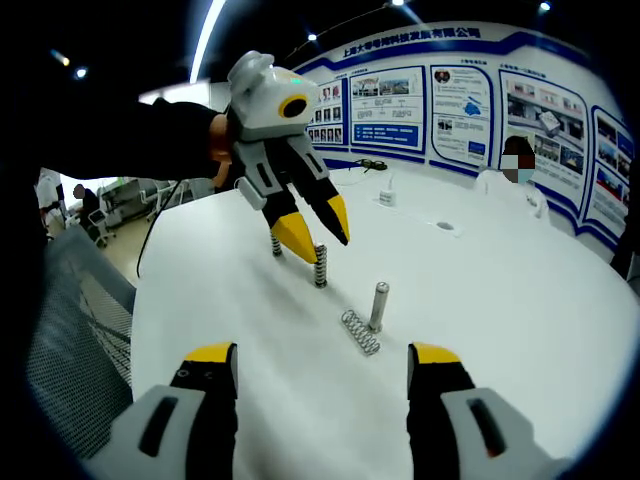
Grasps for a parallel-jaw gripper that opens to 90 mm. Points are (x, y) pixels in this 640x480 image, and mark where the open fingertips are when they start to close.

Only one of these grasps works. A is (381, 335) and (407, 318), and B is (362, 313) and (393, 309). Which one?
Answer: B

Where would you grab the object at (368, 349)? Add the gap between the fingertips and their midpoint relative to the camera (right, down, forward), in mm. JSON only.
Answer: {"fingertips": [[362, 315], [389, 302]], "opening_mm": 33, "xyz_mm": [50, 59, 190]}

